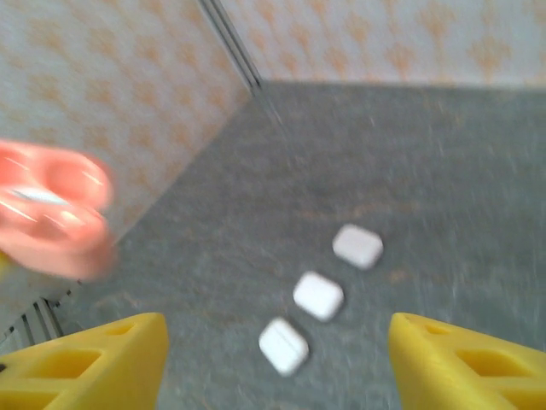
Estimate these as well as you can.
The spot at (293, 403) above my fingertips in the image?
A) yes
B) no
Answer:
B
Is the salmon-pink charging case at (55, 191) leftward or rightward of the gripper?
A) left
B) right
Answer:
A
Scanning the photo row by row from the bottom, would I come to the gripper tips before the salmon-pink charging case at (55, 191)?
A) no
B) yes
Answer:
B
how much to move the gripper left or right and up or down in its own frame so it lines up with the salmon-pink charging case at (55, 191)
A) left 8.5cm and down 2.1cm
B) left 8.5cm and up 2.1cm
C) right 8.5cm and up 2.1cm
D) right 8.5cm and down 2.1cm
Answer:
B
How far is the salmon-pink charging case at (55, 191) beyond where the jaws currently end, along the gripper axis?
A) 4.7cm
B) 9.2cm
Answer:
A
